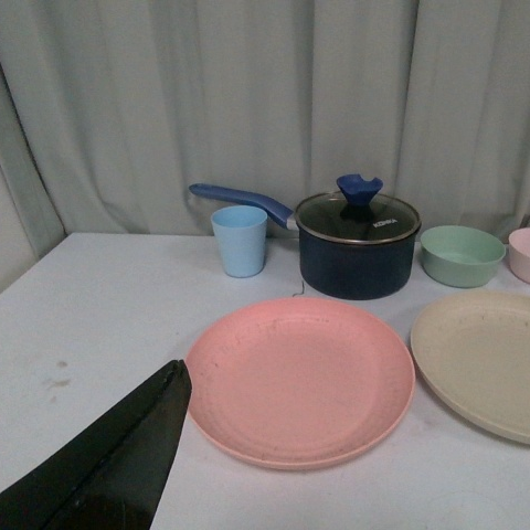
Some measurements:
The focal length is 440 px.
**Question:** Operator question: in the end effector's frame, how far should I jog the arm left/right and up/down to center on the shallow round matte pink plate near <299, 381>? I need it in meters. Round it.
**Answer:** left by 0.03 m / down by 0.25 m

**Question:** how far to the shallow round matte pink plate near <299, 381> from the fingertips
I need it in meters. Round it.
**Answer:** 0.36 m

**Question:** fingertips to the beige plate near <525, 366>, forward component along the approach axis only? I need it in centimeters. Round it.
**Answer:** 28 cm

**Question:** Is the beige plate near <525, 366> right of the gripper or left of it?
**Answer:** right

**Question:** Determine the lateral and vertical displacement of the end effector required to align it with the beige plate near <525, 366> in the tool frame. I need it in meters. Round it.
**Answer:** right by 0.21 m / down by 0.25 m

